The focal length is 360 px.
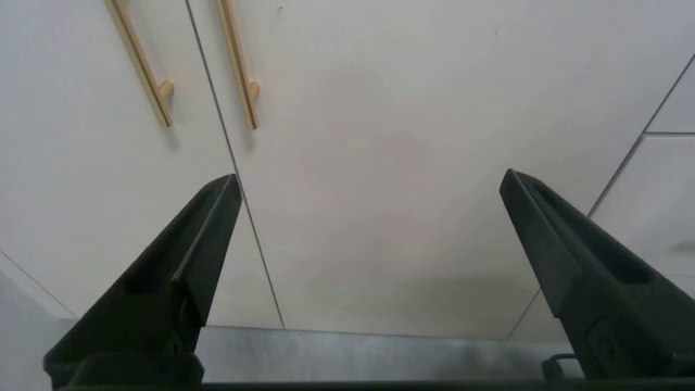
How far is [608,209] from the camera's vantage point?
38.3 cm

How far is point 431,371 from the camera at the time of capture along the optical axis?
0.724 meters

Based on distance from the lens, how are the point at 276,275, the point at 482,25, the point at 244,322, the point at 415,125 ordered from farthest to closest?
the point at 244,322 → the point at 276,275 → the point at 415,125 → the point at 482,25

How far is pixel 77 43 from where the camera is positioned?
0.926 ft

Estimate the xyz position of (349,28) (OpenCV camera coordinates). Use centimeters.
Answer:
(0.3, -12.7, 26.3)

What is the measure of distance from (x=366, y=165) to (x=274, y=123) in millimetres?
99

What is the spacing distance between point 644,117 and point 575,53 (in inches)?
3.96

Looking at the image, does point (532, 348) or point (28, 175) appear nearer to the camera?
point (28, 175)

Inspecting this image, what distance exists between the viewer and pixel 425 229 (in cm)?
42.4

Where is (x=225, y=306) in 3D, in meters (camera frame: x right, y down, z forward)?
(-0.208, 0.188, 0.611)

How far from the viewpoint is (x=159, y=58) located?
288 millimetres

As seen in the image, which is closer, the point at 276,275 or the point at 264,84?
the point at 264,84

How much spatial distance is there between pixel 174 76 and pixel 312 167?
14.8cm

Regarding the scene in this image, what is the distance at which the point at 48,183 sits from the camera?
15.88 inches

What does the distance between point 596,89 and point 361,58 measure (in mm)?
196

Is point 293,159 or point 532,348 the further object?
point 532,348

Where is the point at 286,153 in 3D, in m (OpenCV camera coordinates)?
(-0.059, -0.045, 0.353)

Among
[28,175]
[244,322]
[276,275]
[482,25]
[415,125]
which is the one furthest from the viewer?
[244,322]

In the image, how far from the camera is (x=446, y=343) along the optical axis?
0.770 m

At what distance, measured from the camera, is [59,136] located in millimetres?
352

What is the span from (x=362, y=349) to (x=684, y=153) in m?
0.644

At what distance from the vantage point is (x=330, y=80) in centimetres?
29.4

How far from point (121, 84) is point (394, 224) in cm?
30.8
